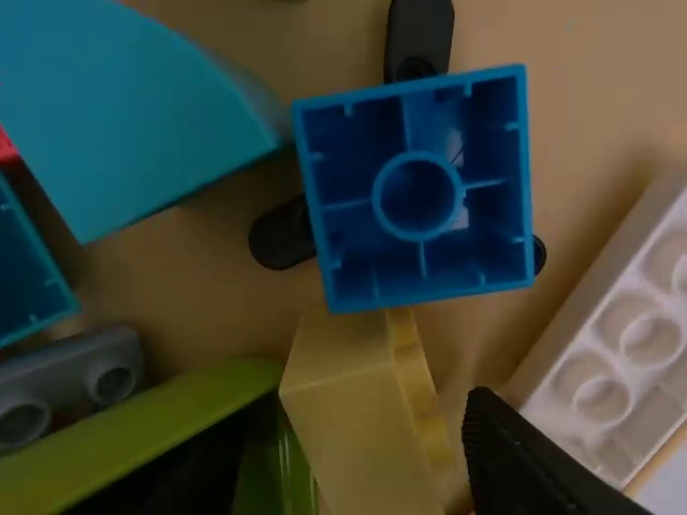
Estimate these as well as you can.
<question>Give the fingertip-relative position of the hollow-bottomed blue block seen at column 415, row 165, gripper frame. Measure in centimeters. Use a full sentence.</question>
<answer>The gripper-frame move from the fingertips to the hollow-bottomed blue block seen at column 415, row 165 is 0.9 cm right, 5.7 cm up and 0.4 cm back.</answer>
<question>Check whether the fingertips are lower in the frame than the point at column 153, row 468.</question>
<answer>No.</answer>
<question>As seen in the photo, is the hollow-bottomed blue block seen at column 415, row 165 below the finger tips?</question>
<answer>No.</answer>
